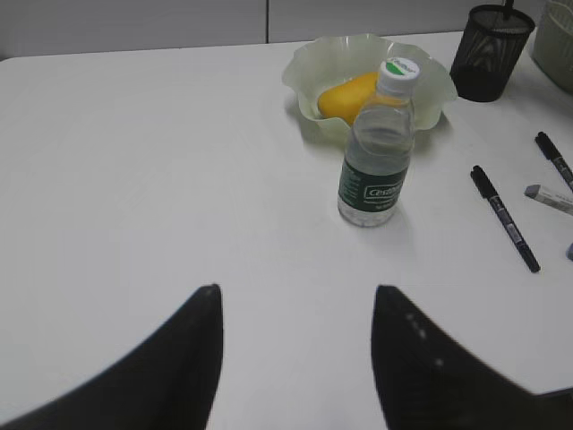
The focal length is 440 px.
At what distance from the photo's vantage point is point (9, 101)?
57.1cm

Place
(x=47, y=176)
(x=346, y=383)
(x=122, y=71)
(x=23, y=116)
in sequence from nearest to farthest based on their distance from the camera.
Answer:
(x=346, y=383) < (x=47, y=176) < (x=23, y=116) < (x=122, y=71)

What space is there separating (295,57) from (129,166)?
0.250 metres

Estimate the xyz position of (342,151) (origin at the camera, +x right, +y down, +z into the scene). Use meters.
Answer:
(0.068, -0.057, 0.531)

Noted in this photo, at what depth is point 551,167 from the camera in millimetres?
527

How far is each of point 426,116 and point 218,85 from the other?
28.3cm

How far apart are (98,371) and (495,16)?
0.614 metres

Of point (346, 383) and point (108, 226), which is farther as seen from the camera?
point (108, 226)

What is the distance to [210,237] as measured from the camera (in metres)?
0.435

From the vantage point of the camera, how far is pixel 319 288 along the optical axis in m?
0.401

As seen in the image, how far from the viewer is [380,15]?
0.709 metres

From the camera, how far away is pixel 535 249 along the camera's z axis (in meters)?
0.444

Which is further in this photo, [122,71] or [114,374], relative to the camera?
[122,71]

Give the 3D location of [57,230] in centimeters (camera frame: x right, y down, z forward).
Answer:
(-22.4, 3.1, 43.4)

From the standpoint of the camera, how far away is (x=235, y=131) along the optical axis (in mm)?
550

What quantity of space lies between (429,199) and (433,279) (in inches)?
4.12

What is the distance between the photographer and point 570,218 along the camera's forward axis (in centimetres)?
47.5

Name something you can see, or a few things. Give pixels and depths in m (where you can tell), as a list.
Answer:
- water bottle (378,149)
- plate (309,67): 0.591 m
